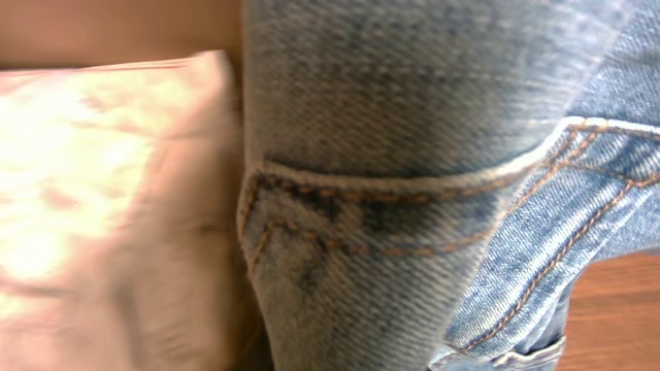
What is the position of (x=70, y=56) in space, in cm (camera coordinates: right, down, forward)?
(-16.7, -8.3, 21.1)

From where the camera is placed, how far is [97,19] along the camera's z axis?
0.182m

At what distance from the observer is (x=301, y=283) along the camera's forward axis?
0.060m

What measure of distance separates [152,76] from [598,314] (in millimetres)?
365

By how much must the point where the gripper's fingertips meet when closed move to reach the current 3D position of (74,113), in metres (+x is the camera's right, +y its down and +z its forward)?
(-0.163, -0.080, 0.115)

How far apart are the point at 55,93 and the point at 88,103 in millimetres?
22

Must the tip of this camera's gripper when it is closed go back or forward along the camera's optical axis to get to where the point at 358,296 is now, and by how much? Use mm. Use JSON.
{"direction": "back", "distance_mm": 39}

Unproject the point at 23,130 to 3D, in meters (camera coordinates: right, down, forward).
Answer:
(-0.185, -0.034, 0.199)

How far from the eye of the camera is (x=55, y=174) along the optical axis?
195 mm

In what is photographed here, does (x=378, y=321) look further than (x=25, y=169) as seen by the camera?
No

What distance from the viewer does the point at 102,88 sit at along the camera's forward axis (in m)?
0.219

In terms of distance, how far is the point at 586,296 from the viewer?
9.93 inches

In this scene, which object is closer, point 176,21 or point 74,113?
point 176,21

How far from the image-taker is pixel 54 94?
21.3cm

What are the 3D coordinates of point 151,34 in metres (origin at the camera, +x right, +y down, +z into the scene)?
(-0.108, -0.091, 0.198)

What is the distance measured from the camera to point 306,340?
0.060 m

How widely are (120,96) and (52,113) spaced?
4.0cm

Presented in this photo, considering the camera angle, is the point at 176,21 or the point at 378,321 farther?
the point at 176,21

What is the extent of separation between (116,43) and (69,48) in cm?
3.1

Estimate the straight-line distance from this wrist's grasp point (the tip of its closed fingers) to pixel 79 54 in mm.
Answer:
228

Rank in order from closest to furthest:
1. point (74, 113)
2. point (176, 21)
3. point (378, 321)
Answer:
point (378, 321) → point (176, 21) → point (74, 113)

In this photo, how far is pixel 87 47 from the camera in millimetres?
204

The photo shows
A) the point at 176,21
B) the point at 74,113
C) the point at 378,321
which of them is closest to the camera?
the point at 378,321

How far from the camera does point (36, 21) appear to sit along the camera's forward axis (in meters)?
0.182

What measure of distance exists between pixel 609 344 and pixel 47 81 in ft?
1.422
